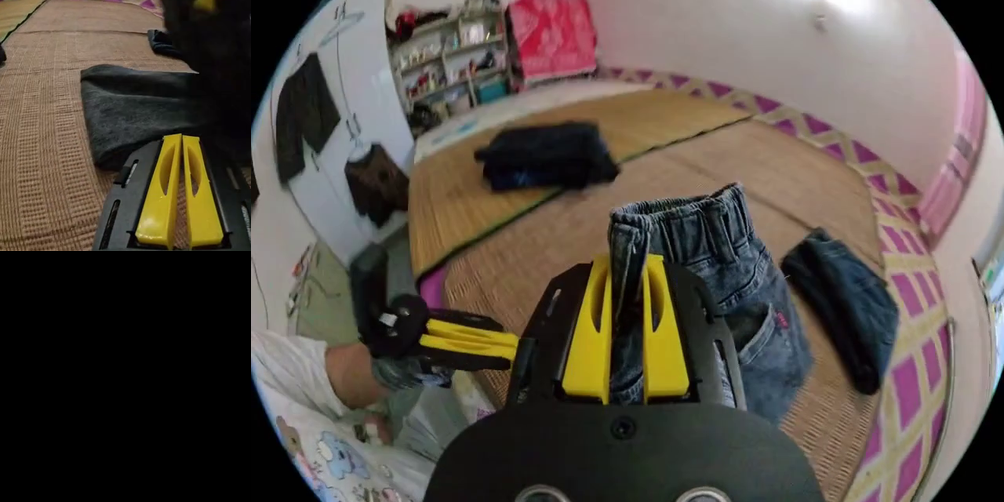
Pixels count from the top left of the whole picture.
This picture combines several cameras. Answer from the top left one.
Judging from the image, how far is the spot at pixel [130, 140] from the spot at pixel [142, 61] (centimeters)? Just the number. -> 40.1
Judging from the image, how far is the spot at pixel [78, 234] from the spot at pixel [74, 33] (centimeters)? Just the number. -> 77.9
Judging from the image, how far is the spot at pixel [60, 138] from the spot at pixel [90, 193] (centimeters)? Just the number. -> 11.8
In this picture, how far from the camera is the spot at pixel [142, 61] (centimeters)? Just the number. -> 58.5
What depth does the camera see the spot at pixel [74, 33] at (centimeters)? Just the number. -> 73.2
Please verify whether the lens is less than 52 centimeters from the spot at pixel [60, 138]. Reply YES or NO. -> YES
